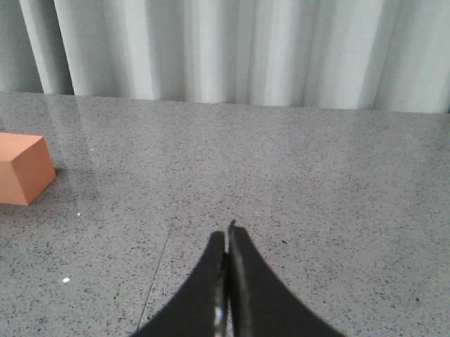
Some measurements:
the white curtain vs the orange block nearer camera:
orange block
